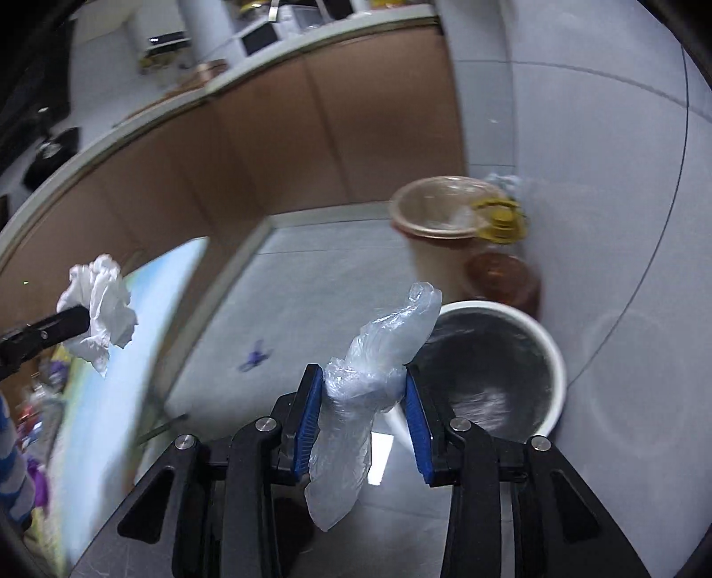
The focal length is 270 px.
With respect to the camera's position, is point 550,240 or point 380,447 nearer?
point 550,240

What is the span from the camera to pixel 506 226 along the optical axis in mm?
387

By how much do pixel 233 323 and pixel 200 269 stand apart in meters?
0.252

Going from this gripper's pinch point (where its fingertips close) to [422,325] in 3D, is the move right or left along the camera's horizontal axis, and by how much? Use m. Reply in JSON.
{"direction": "right", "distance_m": 0.025}

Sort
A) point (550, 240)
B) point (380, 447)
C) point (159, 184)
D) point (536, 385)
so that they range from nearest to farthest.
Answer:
point (536, 385), point (550, 240), point (380, 447), point (159, 184)

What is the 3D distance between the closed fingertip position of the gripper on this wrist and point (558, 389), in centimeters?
28.7

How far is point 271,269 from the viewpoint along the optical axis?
1059 mm

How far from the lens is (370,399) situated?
0.105m

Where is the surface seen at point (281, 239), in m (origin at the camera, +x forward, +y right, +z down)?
(1.200, -0.366, -0.293)

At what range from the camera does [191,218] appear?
2.735 feet

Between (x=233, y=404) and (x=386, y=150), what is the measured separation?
3.099ft

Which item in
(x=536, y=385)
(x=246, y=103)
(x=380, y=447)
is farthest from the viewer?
(x=246, y=103)

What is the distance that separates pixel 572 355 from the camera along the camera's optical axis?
28.5 cm

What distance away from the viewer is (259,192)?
1128mm

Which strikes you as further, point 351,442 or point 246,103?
point 246,103

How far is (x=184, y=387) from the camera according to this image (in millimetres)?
757

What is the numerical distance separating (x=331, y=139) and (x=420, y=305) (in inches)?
37.86

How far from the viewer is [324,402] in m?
0.107

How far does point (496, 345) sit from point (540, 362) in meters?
0.090

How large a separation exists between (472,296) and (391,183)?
66.1 cm

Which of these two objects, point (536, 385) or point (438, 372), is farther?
point (438, 372)

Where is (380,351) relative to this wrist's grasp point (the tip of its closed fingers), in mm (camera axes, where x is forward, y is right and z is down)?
(-16, 7, -17)

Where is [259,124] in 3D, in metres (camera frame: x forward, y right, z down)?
(0.856, -0.401, -0.700)

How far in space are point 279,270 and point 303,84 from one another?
716 millimetres

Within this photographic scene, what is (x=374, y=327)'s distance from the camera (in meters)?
0.118

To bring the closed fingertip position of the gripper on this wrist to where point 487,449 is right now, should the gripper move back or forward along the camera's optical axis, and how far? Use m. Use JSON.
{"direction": "back", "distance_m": 0.067}

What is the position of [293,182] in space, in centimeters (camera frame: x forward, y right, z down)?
(105.5, -28.8, -50.8)
